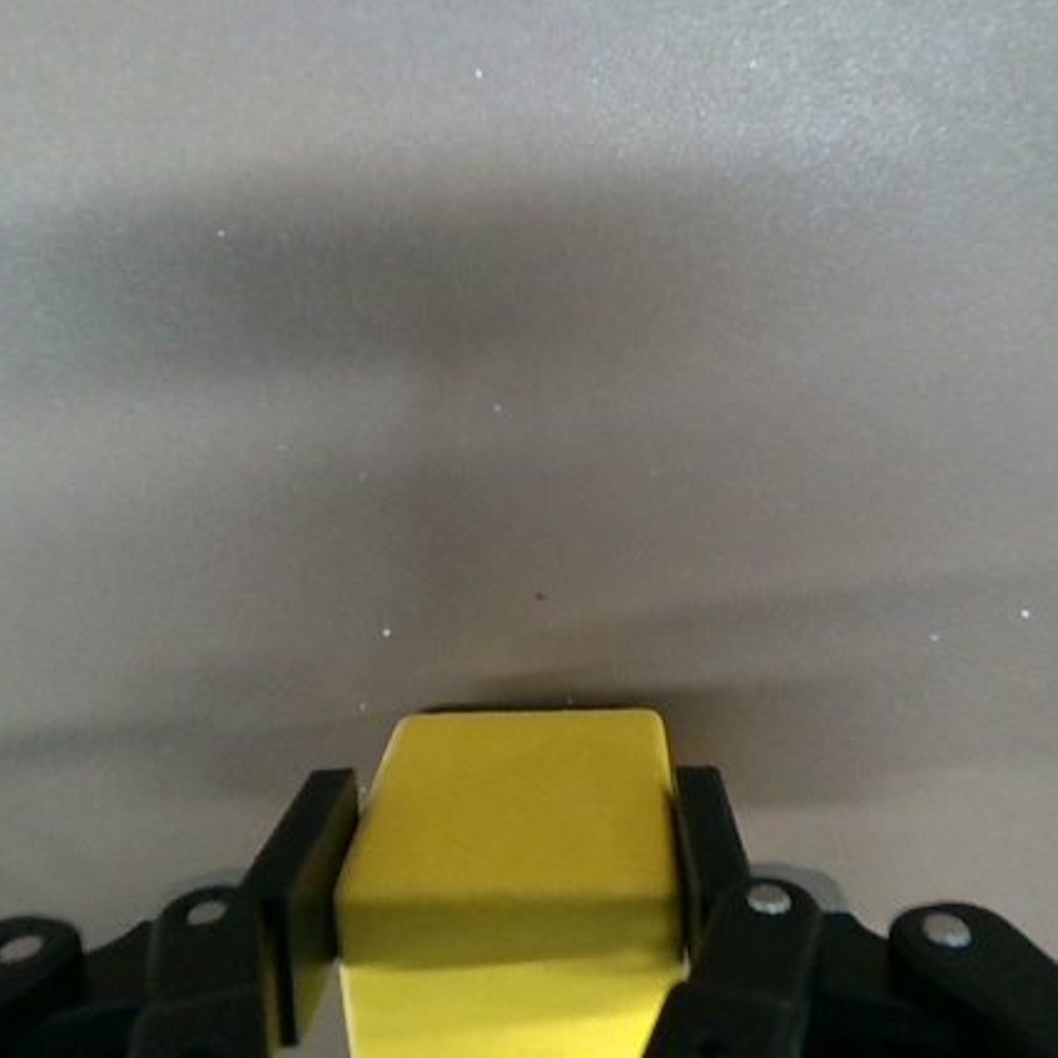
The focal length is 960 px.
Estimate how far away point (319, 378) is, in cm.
16.3
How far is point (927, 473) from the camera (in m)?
0.163
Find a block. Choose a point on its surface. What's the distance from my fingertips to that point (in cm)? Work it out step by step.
Where the fingertips would meet: at (514, 815), depth: about 16.4 cm
Block: at (505, 860), depth: about 13.1 cm
Forward = object depth - fingertip depth = 13.1 - 16.4 = -3.3 cm
Right of the fingertips: about 0.1 cm
Down from the fingertips: about -0.6 cm
Total distance = sqrt(forward^2 + right^2 + down^2) = sqrt((-3.3)^2 + 0.1^2 + (-0.6)^2) = 3.4 cm
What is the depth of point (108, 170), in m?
0.155
